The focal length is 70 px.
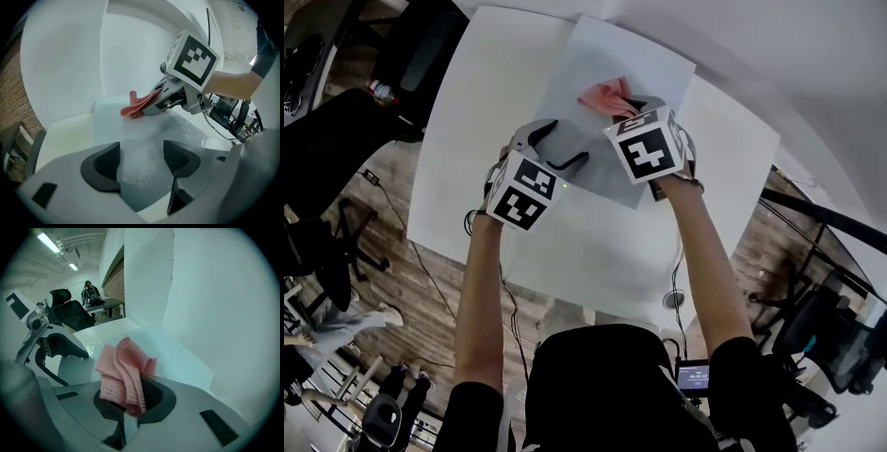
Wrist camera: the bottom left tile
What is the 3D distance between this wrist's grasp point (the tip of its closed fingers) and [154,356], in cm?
5.7

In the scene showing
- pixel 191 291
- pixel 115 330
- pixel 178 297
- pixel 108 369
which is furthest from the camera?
pixel 115 330

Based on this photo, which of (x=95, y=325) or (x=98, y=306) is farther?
(x=98, y=306)

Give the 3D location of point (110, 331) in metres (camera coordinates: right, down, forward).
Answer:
(-0.148, -0.042, 0.317)

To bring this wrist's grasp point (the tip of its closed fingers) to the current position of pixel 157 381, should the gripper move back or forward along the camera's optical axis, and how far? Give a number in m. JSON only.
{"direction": "back", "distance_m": 0.027}

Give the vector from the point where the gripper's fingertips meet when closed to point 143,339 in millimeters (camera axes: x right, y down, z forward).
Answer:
(17, -54, 81)

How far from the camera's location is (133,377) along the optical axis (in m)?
0.079

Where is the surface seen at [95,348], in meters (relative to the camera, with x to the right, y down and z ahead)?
(-0.114, 0.020, 0.152)

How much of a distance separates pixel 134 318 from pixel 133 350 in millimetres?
338

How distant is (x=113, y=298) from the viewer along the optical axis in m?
1.318

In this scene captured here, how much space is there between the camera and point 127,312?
476 mm

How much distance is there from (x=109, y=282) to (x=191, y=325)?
2.406 meters

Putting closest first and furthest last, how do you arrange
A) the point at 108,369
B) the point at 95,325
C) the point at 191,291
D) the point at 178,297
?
the point at 108,369 → the point at 191,291 → the point at 178,297 → the point at 95,325

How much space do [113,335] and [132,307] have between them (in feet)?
0.698

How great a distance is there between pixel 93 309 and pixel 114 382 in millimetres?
1125

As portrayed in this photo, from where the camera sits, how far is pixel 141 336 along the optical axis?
0.647ft

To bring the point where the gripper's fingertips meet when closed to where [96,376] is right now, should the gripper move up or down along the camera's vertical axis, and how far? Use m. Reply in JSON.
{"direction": "down", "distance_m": 0.021}

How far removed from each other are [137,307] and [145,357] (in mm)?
298

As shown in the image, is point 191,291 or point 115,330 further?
point 115,330

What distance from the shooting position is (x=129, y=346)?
9.5cm

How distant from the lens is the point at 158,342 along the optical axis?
7.23 inches

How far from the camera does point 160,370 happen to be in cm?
12.0

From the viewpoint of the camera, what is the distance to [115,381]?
7.0 centimetres

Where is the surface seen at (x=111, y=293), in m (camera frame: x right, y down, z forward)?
(-0.874, -1.420, 1.665)

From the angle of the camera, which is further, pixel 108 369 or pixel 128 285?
pixel 128 285

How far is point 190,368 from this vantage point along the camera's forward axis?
0.391 feet

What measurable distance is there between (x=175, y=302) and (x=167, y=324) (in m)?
0.069
